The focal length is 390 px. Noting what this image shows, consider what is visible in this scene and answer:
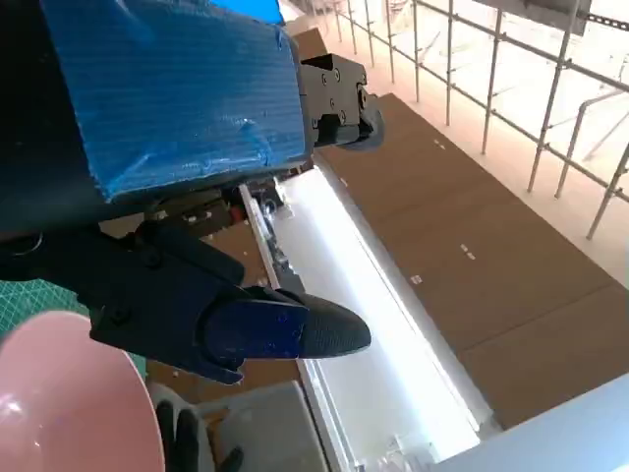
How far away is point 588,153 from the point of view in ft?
8.563

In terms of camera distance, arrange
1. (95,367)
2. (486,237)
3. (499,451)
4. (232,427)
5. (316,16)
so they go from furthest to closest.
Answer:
(316,16) → (486,237) → (232,427) → (499,451) → (95,367)

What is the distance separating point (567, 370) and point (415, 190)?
1396 mm

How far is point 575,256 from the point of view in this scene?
79.07 inches

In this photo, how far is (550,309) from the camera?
1.858m

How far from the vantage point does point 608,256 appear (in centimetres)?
226.7

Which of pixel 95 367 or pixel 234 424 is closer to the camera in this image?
pixel 95 367

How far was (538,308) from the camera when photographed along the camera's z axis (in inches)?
73.98

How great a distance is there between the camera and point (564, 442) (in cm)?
89.8

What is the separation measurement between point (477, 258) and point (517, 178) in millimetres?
1051

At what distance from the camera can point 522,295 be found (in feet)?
6.384

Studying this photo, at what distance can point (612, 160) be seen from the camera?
8.232 feet

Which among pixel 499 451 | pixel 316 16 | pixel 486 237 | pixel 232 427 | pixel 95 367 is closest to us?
pixel 95 367

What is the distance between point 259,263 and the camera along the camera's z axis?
2.503m

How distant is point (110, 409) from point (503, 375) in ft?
5.880

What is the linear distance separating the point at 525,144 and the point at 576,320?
1.689 m

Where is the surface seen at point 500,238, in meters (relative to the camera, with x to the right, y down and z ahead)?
(1.082, 0.000, 2.215)

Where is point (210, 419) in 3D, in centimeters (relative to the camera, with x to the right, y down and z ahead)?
(-41.6, 73.5, 155.7)

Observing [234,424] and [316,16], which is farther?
[316,16]

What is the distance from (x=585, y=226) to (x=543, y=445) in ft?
6.621

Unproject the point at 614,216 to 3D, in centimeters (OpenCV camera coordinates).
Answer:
(188.6, -13.5, 238.6)

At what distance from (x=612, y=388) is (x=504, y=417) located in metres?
0.782
